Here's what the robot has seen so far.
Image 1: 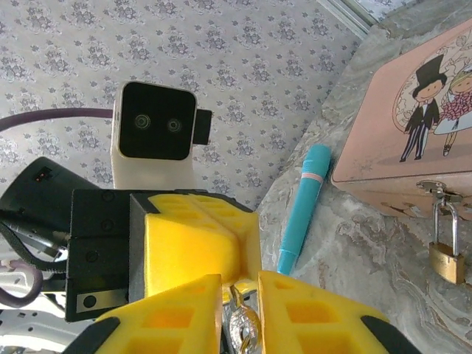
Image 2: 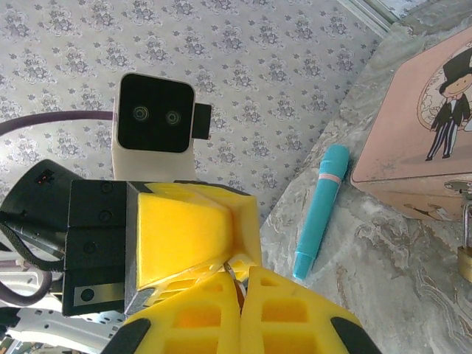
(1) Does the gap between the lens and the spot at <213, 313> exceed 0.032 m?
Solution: yes
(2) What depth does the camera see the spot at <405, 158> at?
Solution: approximately 0.271 m
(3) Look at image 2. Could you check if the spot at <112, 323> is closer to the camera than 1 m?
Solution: yes
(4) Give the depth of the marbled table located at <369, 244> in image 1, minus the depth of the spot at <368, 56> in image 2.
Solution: -0.359 m
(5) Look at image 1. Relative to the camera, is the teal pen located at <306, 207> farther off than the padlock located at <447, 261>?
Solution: yes
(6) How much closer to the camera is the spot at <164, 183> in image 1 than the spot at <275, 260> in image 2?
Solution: 0.386 m
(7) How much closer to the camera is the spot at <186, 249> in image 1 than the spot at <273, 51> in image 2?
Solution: 0.580 m
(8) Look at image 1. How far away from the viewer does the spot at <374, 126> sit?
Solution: approximately 0.321 m
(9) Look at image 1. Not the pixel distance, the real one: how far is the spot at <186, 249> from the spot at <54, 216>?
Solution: approximately 0.149 m
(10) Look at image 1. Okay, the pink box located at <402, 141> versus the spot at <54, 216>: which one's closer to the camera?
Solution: the spot at <54, 216>
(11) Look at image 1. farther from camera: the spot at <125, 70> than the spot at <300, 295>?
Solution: yes
